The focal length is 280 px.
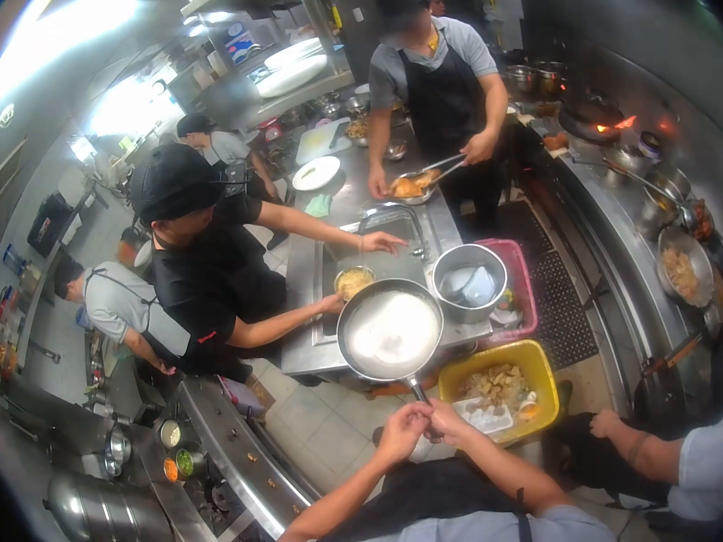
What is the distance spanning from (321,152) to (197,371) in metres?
1.470

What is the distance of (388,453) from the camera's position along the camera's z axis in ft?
1.398

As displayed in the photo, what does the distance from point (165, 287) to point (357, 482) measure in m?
0.595

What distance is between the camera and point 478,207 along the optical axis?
168.2 cm

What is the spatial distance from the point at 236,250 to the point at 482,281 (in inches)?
26.76

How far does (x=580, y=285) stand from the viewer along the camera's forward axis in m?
1.381

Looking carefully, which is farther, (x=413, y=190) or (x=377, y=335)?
(x=413, y=190)

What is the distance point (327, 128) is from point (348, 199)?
731mm

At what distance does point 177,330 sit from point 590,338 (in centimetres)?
231.5

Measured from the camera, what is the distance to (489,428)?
33.31 inches

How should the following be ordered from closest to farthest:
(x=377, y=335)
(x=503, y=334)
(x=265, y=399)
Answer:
1. (x=377, y=335)
2. (x=503, y=334)
3. (x=265, y=399)

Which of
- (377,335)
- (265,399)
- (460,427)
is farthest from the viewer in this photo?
(265,399)

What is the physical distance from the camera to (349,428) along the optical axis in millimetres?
1416

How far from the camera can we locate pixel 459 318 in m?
0.749

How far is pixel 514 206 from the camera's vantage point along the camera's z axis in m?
1.881

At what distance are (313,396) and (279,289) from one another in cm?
98.0

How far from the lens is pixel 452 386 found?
97.0cm

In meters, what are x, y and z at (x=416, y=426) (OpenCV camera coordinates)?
(0.104, 0.304, 0.475)

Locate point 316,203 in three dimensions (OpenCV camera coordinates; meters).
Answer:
(-0.209, -0.308, 1.235)

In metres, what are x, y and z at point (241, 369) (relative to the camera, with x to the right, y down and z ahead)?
(-0.875, 0.712, 1.795)

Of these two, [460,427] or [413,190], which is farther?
[413,190]

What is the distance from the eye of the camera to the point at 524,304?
3.358ft

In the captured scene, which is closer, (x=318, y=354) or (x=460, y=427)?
(x=460, y=427)
